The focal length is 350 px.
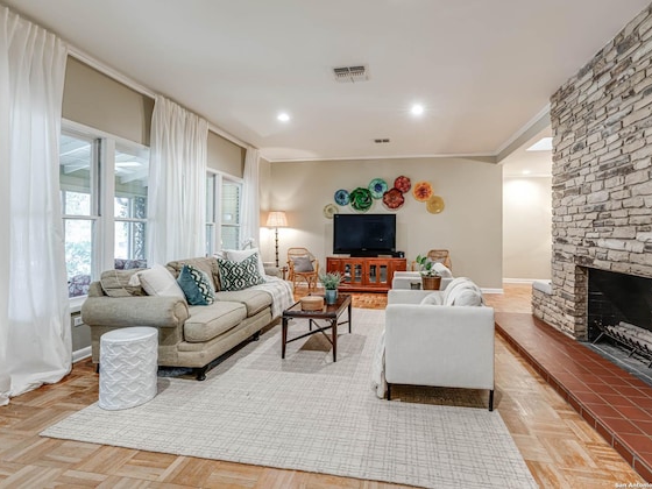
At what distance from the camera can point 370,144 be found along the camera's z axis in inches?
236

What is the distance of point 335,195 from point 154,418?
548 cm

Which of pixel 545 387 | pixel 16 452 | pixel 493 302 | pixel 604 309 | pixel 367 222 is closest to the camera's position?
pixel 16 452

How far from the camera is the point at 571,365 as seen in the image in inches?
107

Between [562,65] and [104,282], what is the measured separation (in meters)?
4.36

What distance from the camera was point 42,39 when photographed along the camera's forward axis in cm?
275

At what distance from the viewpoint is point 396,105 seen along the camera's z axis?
4.12m

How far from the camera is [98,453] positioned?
6.10 ft

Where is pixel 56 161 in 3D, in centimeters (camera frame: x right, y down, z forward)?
(-214, -66, 289)

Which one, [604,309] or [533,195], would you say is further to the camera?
[533,195]

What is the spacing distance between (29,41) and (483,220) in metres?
6.53

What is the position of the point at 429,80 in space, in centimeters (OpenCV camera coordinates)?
(103, -162, 344)

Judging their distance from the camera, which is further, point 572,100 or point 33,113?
point 572,100

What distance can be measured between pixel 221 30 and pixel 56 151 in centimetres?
163

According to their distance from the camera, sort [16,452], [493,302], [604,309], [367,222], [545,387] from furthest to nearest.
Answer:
1. [367,222]
2. [493,302]
3. [604,309]
4. [545,387]
5. [16,452]

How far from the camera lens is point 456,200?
6597mm

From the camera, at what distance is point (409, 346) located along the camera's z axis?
2267mm

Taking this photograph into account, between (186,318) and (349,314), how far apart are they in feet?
6.08

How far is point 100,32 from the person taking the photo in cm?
279

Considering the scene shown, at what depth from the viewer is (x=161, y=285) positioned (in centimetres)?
297

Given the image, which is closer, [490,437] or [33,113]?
[490,437]

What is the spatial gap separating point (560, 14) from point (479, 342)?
2.33 metres

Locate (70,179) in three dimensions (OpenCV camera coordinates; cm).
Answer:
(-230, -58, 326)
